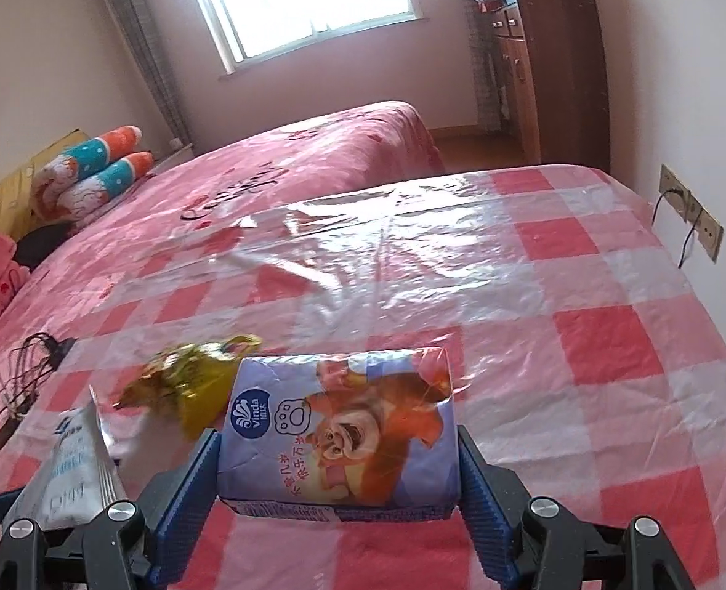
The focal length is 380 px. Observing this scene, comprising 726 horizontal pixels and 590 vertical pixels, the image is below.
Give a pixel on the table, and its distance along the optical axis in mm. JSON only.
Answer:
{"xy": [612, 361], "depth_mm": 170}

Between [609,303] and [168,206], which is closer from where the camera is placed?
[609,303]

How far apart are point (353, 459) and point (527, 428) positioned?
0.101 m

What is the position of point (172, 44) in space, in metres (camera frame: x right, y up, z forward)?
(-1.428, 2.026, 2.224)

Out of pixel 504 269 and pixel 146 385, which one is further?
pixel 504 269

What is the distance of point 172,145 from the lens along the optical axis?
2.619 m

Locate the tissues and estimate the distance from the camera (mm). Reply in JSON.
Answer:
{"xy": [341, 428], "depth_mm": 105}

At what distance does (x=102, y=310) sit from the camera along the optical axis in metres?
0.409

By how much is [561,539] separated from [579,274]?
8.28 inches

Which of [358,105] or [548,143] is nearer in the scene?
[548,143]

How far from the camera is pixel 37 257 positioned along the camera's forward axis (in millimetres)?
1376

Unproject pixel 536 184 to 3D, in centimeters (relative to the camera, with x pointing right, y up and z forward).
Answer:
(17.2, 11.3, 34.1)

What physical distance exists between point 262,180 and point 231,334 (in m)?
0.740

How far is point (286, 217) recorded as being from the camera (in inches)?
16.87

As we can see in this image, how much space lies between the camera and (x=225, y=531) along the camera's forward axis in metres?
0.152

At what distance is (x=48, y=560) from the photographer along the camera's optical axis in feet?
0.145

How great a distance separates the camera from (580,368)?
0.174 metres

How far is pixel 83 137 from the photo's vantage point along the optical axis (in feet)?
6.440

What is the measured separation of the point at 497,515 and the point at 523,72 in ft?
5.498
